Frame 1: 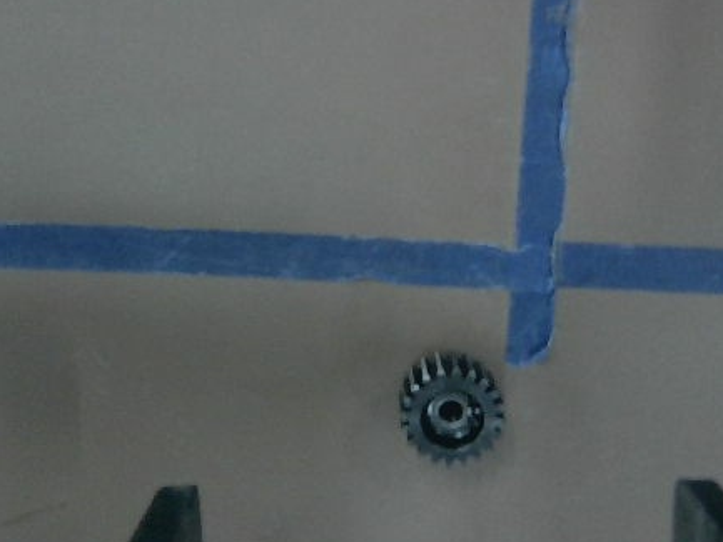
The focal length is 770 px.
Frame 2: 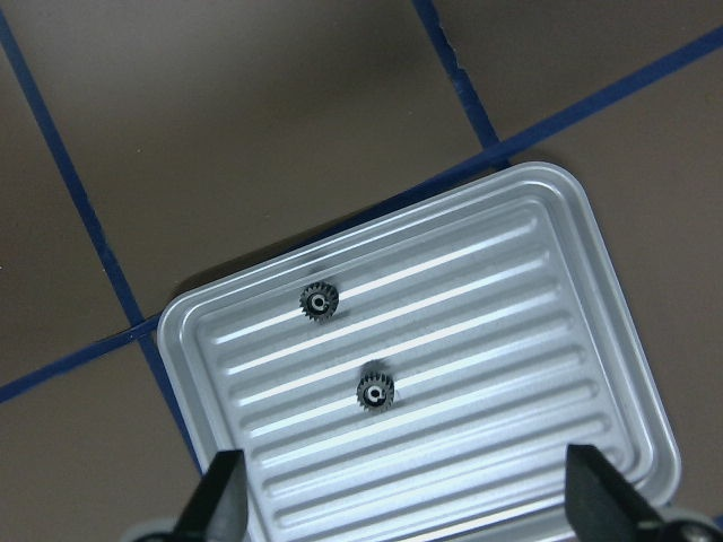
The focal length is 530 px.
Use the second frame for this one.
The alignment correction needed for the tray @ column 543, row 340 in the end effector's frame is 8.9 cm right and 0.3 cm up.
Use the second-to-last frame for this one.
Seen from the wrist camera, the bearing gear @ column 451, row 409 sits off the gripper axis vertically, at 1.6 cm up.
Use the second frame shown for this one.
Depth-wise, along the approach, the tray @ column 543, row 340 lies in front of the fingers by 13.9 cm.
